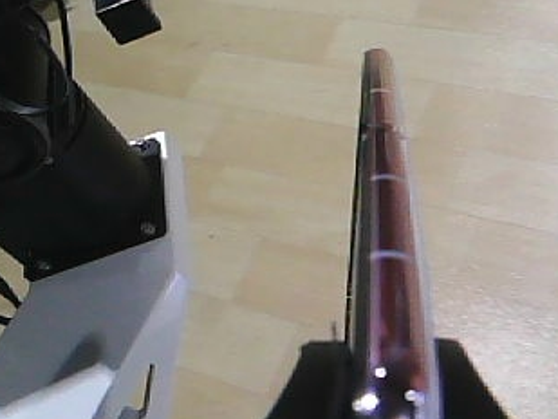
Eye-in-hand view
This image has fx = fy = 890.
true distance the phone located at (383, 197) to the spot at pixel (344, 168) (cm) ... 139.1
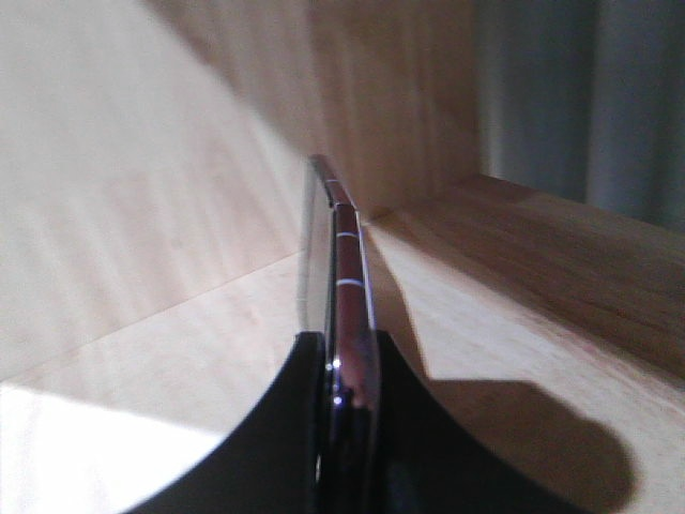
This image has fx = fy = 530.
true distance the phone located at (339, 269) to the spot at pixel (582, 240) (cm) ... 18.3
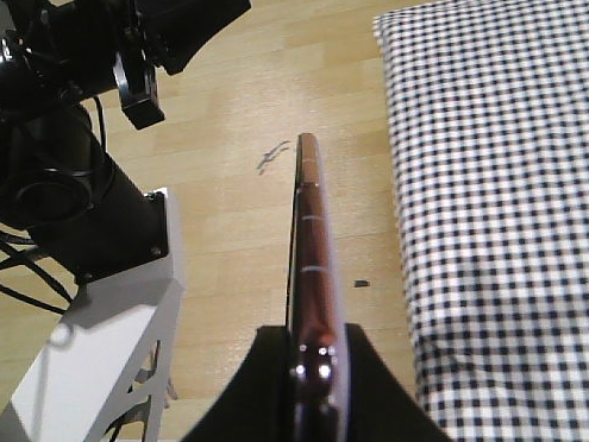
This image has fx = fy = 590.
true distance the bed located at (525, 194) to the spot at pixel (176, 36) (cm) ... 58.5
